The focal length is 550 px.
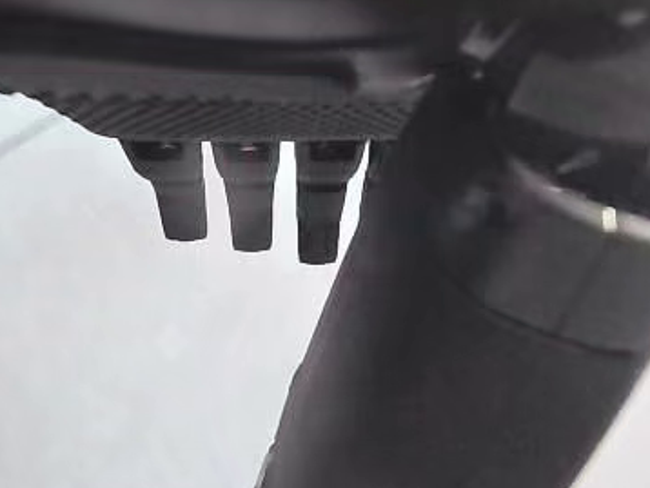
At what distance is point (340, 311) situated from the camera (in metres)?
0.06

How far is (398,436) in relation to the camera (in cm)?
5.9

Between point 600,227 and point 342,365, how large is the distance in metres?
0.03

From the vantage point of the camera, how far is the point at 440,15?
4.5 centimetres

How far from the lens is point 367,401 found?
60 millimetres

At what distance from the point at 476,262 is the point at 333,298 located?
2.2cm

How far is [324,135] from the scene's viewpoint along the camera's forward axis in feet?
0.33

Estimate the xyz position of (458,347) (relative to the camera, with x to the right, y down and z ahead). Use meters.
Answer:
(0.013, 0.010, 0.052)

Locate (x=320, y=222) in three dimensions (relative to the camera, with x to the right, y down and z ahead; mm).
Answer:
(-1, -6, 161)

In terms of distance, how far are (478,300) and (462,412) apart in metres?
0.01

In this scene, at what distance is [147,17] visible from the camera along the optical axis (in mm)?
49

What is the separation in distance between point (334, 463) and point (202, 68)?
0.156ft

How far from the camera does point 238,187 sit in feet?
0.49

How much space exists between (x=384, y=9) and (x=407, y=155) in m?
0.01

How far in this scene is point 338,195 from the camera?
0.500ft

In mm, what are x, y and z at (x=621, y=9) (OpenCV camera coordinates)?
(22, -17, 43)

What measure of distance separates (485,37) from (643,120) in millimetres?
15

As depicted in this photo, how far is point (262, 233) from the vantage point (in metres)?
0.17
